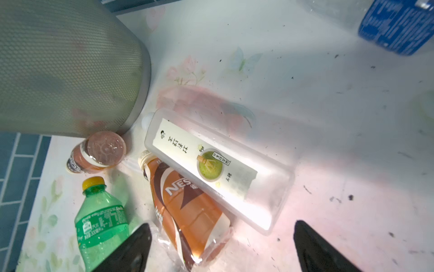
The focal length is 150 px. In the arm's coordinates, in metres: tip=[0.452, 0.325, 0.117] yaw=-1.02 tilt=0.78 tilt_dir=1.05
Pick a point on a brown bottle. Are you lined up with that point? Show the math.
Brown bottle: pixel (185, 212)
Where the gripper would land if lowered straight down: (254, 204)
Gap right in the image ≈ -0.055 m
Gap up in the image ≈ -0.001 m
Image right, in the arm's axes = (cos(yaw), sin(yaw)) = (cos(-1.02), sin(-1.02)) = (0.523, -0.852)
Image up, in the arm's axes = (-sin(yaw), cos(yaw)) = (0.852, 0.523)
Move = gap right × image right + gap up × image up = -0.055 × (0.523, -0.852) + (-0.001) × (0.852, 0.523) = (-0.030, 0.046) m
Goal = tip + move = (0.452, 0.325) + (-0.030, 0.046) = (0.422, 0.371) m
Length of the move = √((-0.030)² + 0.046²) = 0.055 m
Lined up (within 0.02 m)? 0.055 ≥ 0.02, so no
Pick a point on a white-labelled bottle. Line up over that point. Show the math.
White-labelled bottle: pixel (218, 171)
Where the gripper would land if lowered straight down: (254, 204)
Gap right in the image ≈ -0.020 m
Gap up in the image ≈ 0.035 m
Image right, in the arm's axes = (cos(yaw), sin(yaw)) = (cos(-1.02), sin(-1.02)) = (0.523, -0.852)
Image up, in the arm's axes = (-sin(yaw), cos(yaw)) = (0.852, 0.523)
Move = gap right × image right + gap up × image up = -0.020 × (0.523, -0.852) + 0.035 × (0.852, 0.523) = (0.019, 0.035) m
Goal = tip + move = (0.452, 0.325) + (0.019, 0.035) = (0.471, 0.360) m
Length of the move = √(0.019² + 0.035²) = 0.040 m
Lined up to begin with (within 0.02 m)? 0.040 ≥ 0.02, so no
